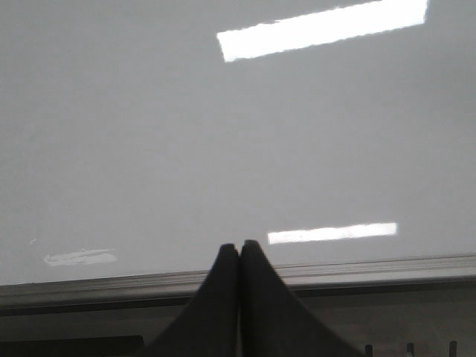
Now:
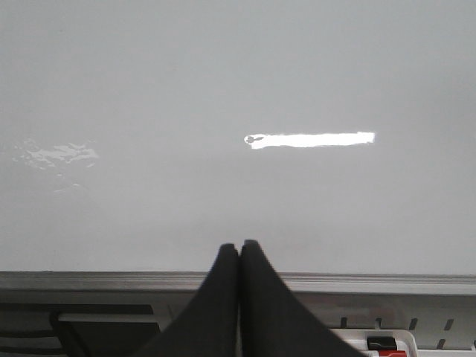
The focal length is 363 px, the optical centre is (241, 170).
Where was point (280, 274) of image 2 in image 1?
[285, 267]
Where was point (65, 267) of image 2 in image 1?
[50, 277]
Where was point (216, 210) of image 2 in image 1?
[212, 200]
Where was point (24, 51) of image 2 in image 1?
[36, 70]
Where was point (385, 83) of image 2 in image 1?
[374, 64]
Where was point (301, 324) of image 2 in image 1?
on the gripper
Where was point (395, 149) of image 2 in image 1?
[393, 123]
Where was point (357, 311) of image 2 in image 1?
[384, 333]
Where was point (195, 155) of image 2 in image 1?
[190, 147]
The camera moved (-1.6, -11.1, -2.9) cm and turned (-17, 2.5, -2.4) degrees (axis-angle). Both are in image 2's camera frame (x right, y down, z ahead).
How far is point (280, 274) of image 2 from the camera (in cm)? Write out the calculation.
Same point in image 1: (285, 267)
Lens distortion: small
With the camera's turn undone = (285, 267) rotated by (17, -2.5, 2.4) degrees = (266, 158)
Parallax in y = 158 - 274 = -116 px
Pixels from centre = 158 - 170 = -12 px
Depth = (focal length · move down - pixels from centre · move ahead) / parallax = (363 · (-11.1) - (-12) · (-2.9)) / (-116) = (-4029.3 - 34.8) / (-116) = -4064.1 / (-116) = 35.0 cm
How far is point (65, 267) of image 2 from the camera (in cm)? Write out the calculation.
Same point in image 1: (50, 277)
Lens distortion: small
With the camera's turn undone = (50, 277) rotated by (17, -2.5, 2.4) degrees = (35, 159)
Parallax in y = 159 - 267 = -108 px
Pixels from centre = 159 - 170 = -11 px
Depth = (focal length · move down - pixels from centre · move ahead) / parallax = (363 · (-11.1) - (-11) · (-2.9)) / (-108) = (-4029.3 - 31.9) / (-108) = -4061.2 / (-108) = 37.6 cm
